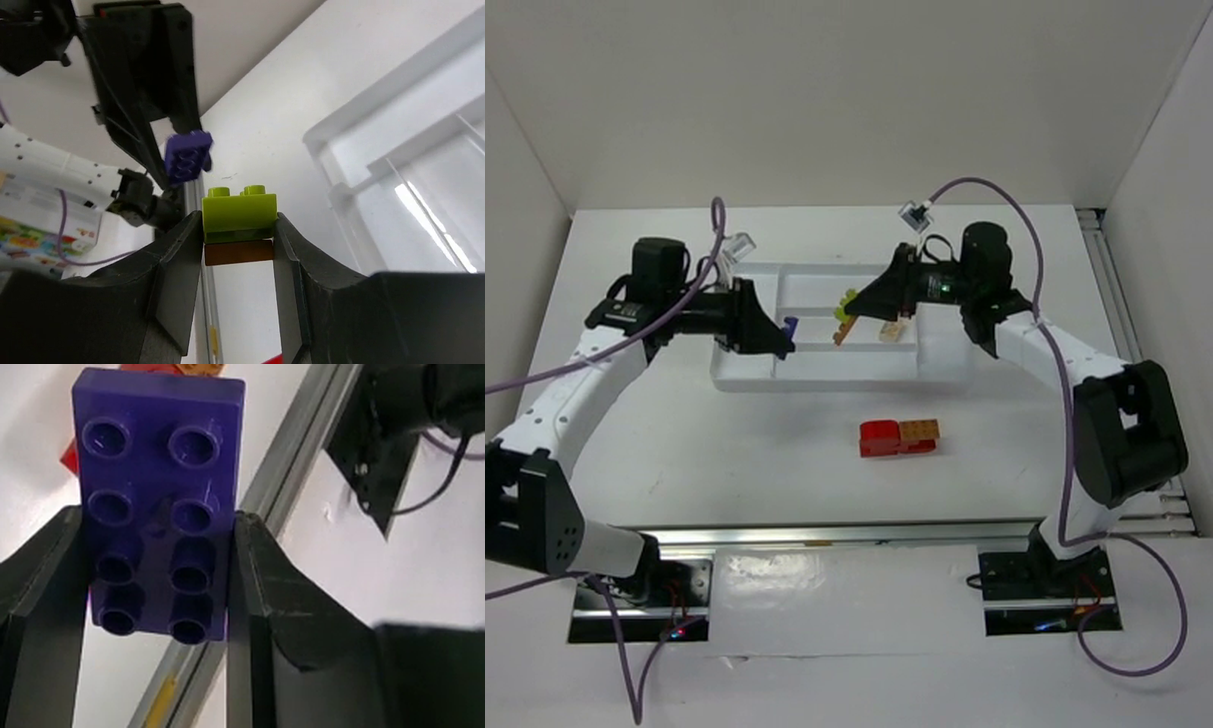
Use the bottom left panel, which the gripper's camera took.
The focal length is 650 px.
### To grasp the purple two-by-four brick @ <159, 502>, what opening width is needed (centimeters)? Tell me briefly.
Around 3.2 cm across.

